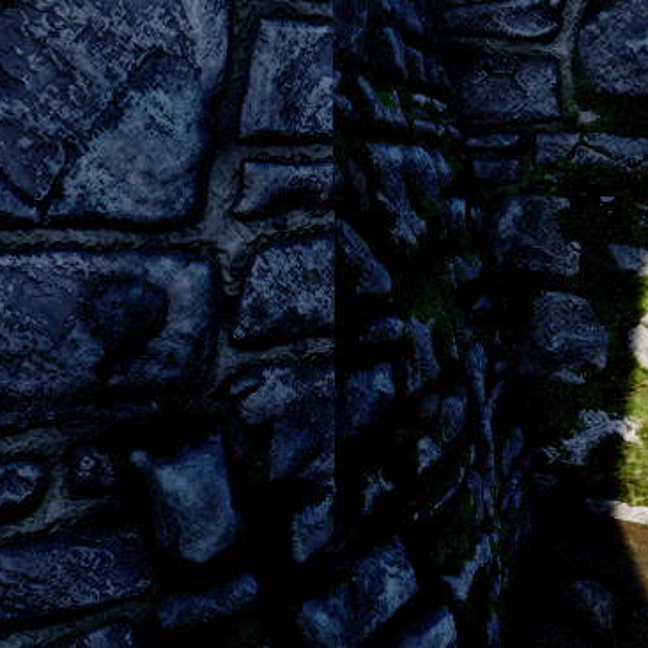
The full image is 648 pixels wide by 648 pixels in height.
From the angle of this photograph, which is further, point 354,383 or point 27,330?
point 354,383

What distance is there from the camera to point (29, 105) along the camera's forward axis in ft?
4.57

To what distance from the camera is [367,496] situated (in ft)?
7.50

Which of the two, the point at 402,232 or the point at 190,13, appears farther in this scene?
the point at 402,232

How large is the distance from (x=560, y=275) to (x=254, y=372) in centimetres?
287

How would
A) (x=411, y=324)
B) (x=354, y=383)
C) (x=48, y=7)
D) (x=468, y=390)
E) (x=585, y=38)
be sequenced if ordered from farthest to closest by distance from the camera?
1. (x=585, y=38)
2. (x=468, y=390)
3. (x=411, y=324)
4. (x=354, y=383)
5. (x=48, y=7)

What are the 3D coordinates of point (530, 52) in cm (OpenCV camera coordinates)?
(134, -179, 364)

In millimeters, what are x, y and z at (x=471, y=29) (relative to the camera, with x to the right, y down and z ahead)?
(989, -1996, 3722)

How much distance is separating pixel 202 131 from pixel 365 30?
1.56m

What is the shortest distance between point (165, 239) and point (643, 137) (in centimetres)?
328

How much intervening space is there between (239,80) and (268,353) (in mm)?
849

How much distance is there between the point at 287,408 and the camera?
6.41 feet

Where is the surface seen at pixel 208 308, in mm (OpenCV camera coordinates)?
(-363, -52, 1740)

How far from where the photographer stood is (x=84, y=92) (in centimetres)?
144

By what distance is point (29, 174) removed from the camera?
1.44 m

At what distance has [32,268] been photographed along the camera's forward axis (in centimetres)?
150

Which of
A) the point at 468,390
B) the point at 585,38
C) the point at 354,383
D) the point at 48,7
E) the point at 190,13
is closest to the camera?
the point at 48,7

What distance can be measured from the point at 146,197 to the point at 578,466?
3890 mm

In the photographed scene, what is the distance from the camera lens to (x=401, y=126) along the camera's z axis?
289 cm

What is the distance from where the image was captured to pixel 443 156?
11.2ft

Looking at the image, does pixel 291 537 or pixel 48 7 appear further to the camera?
pixel 291 537

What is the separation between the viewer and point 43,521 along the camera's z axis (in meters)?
1.71

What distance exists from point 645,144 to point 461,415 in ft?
7.14
